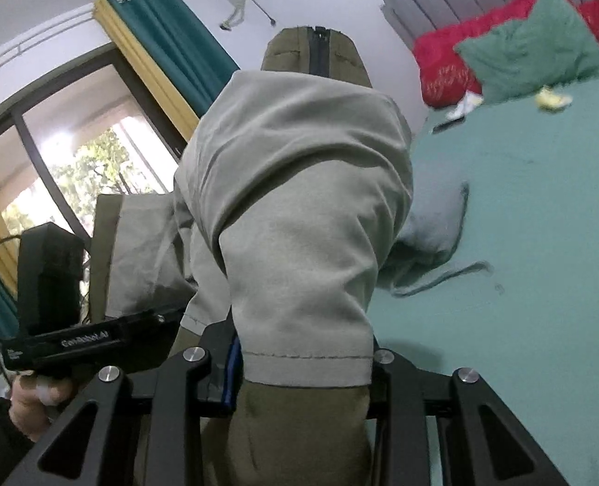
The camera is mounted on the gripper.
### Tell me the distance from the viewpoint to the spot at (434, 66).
Its depth is about 41.8 inches.

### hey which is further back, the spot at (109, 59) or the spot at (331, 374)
The spot at (109, 59), by depth.

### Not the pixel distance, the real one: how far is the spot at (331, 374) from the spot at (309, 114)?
approx 3.5 inches

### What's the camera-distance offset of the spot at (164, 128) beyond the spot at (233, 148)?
The spot at (164, 128) sits 57.3 inches further back.

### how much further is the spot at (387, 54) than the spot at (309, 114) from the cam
54.8 inches behind.

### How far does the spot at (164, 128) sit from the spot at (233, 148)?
Roughly 70.5 inches.

